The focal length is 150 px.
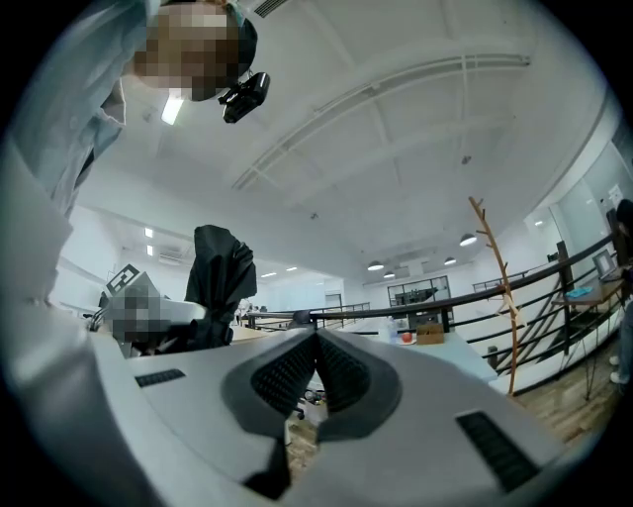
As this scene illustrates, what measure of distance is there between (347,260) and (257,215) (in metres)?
3.872

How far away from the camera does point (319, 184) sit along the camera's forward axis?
10.255 ft

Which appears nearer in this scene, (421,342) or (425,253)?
(421,342)

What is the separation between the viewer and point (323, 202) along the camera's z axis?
3759 millimetres

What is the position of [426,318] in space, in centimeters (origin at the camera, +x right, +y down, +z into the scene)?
(524.7, 312.9, 599.0)

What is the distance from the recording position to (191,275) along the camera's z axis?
155 mm

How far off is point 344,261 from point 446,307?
4.706 m

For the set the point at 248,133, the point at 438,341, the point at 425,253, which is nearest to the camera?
the point at 438,341

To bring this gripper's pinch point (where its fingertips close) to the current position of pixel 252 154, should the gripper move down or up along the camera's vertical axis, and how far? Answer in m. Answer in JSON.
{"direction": "up", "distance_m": 1.718}

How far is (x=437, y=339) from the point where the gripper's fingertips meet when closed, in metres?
1.160

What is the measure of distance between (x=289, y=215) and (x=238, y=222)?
4.496ft

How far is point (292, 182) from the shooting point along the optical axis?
10.071 ft

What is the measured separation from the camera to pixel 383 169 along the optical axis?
2.838 m

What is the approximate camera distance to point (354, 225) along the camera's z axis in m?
4.738

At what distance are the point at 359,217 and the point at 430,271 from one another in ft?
14.981

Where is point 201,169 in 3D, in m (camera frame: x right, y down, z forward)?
(-2.329, -1.669, 2.272)

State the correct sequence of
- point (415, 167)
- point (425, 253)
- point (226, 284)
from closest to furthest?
point (226, 284)
point (415, 167)
point (425, 253)

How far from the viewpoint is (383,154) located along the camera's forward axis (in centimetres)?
243.4

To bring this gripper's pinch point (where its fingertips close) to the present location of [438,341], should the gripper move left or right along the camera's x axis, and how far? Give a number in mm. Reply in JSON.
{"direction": "right", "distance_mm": 809}

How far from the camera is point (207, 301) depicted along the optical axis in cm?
14.8

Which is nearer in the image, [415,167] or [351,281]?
[415,167]

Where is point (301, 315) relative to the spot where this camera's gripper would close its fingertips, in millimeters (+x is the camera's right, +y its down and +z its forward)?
(-205, 689, 1611)

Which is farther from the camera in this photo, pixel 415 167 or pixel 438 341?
pixel 415 167

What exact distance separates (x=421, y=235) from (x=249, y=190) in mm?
6168

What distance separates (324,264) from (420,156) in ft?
12.973

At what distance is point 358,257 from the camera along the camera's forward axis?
6485 millimetres

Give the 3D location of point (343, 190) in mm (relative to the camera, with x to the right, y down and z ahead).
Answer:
(601, -1527, 3406)
